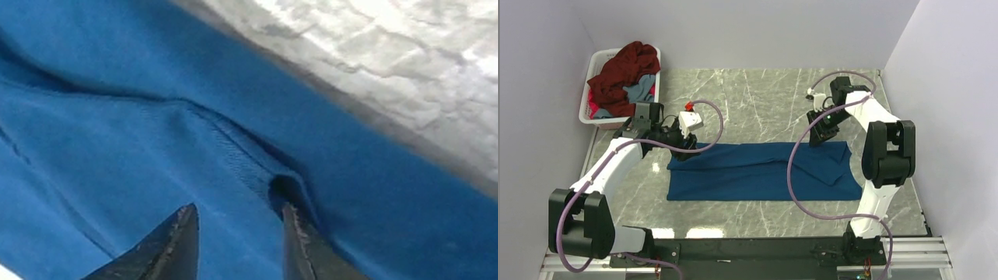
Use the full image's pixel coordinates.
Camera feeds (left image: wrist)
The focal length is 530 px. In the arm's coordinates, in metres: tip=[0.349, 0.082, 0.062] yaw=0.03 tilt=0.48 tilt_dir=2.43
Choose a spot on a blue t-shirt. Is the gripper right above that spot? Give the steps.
Blue t-shirt: pixel (86, 131)
Where the gripper would land: (272, 168)
Error right in the picture ≈ -0.071 m
Error up in the picture ≈ 0.001 m
Picture right, in the arm's axes = (cos(yaw), sin(yaw)) = (cos(0.03), sin(0.03)) = (1.000, 0.030)
Picture up, in the arm's axes = (-sin(yaw), cos(yaw)) = (-0.030, 1.000)
Move = error right × picture right + error up × picture up = -0.071 × (1.000, 0.030) + 0.001 × (-0.030, 1.000) = (-0.071, -0.001) m
Target = tip + move = (0.349, 0.082) + (-0.071, -0.001) = (0.278, 0.081) m
Distance to move = √((-0.071)² + (-0.001)²) = 0.071 m
Lined up (within 0.02 m)? 0.071 ≥ 0.02, so no
